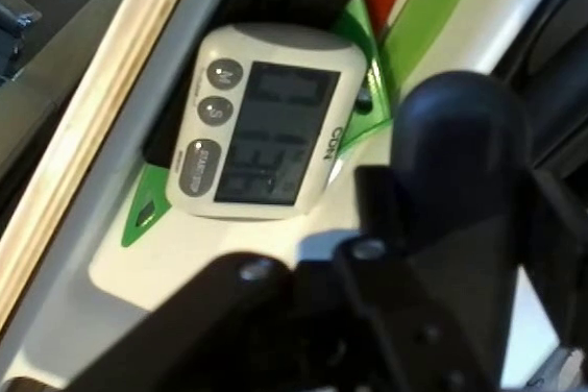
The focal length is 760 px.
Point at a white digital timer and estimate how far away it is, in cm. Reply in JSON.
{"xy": [279, 72], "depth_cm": 26.8}
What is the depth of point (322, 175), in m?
0.301
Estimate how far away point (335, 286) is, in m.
0.123
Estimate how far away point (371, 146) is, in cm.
30.1
